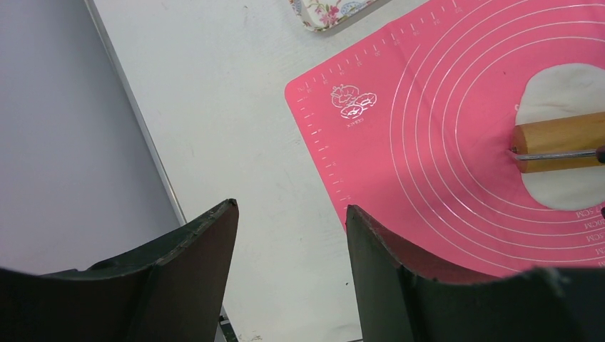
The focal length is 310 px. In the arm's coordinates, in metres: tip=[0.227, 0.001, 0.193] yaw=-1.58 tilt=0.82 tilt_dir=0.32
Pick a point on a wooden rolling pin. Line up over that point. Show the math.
Wooden rolling pin: pixel (574, 133)
Spot straight below the gripper: (355, 170)
Offset right in the picture ≈ 0.173 m
Offset up in the picture ≈ 0.040 m
Picture right, in the arm's axes = (cos(yaw), sin(yaw)) = (cos(-1.58), sin(-1.58)) = (-0.009, -1.000)
Picture up, in the arm's axes = (-sin(yaw), cos(yaw)) = (1.000, -0.009)
Move = offset right * picture right + offset up * picture up = 0.173 * (-0.009, -1.000) + 0.040 * (1.000, -0.009) = (0.038, -0.173) m
Target = tip + move = (0.227, 0.001) + (0.038, -0.173) = (0.265, -0.172) m
Length of the move = sqrt(0.038^2 + (-0.173)^2) = 0.177 m
Lined up before the move (within 0.02 m)? 0.177 >= 0.02, so no
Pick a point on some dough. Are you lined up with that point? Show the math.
Dough: pixel (563, 94)
Spot straight below the gripper: (355, 170)
Offset right in the picture ≈ 0.174 m
Offset up in the picture ≈ 0.073 m
Picture right, in the arm's axes = (cos(yaw), sin(yaw)) = (cos(-1.58), sin(-1.58)) = (-0.009, -1.000)
Picture up, in the arm's axes = (-sin(yaw), cos(yaw)) = (1.000, -0.009)
Move = offset right * picture right + offset up * picture up = 0.174 * (-0.009, -1.000) + 0.073 * (1.000, -0.009) = (0.071, -0.175) m
Target = tip + move = (0.227, 0.001) + (0.071, -0.175) = (0.298, -0.174) m
Length of the move = sqrt(0.071^2 + (-0.175)^2) = 0.189 m
Lined up (within 0.02 m)? 0.189 >= 0.02, so no
